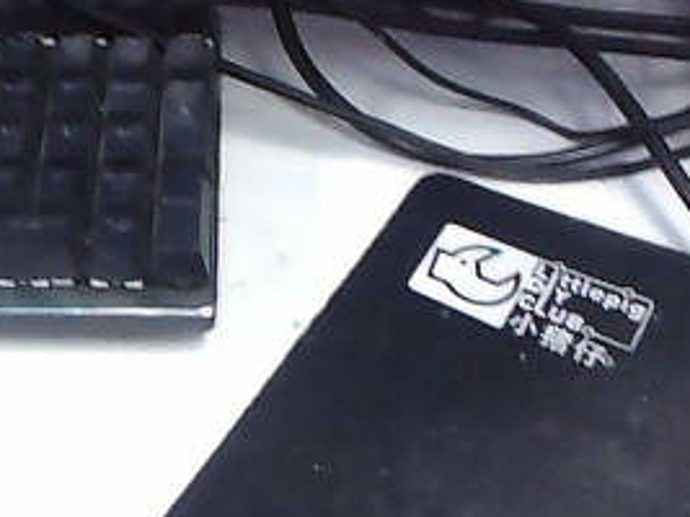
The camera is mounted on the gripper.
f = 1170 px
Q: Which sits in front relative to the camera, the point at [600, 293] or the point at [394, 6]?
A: The point at [600, 293]
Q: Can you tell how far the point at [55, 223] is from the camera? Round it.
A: 14 inches
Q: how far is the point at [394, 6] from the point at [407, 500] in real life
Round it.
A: 9 inches
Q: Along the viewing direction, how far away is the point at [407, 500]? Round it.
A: 14 inches
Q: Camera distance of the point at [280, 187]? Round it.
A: 17 inches
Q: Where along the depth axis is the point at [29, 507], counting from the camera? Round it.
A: 13 inches
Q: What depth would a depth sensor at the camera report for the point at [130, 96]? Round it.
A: 15 inches
